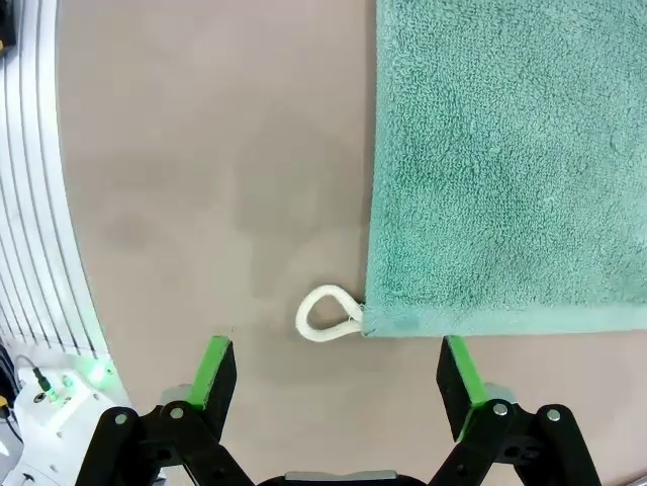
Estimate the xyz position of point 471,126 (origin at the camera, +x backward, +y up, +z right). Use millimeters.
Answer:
(-130, 49, 57)

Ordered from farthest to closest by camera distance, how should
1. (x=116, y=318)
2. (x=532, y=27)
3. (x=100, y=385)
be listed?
(x=100, y=385) > (x=116, y=318) > (x=532, y=27)

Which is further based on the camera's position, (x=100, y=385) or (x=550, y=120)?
(x=100, y=385)

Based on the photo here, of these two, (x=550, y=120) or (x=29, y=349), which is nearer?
(x=550, y=120)

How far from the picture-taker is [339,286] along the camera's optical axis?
16.0 centimetres

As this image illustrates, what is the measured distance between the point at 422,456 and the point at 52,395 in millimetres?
434

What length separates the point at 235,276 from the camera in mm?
162

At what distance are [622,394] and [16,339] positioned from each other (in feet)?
2.28

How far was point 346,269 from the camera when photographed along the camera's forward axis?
0.16 metres

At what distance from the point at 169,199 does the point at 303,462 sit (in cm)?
17.9

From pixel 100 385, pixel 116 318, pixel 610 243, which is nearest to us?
pixel 610 243

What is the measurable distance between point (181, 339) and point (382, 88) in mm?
153

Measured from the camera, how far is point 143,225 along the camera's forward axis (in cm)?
15.5

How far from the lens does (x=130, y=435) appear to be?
80mm

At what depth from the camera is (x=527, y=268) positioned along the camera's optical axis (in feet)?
0.49

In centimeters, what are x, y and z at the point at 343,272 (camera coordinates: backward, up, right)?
(-15.8, -0.9, 0.8)

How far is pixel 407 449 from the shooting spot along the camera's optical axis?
7.92 inches

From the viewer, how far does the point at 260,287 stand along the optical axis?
0.16 m

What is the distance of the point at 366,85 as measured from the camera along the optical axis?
0.13m

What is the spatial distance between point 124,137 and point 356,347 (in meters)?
0.14

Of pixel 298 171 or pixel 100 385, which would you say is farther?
pixel 100 385

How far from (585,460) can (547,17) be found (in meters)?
0.16

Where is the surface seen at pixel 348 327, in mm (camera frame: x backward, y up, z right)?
(-167, -35, 11)
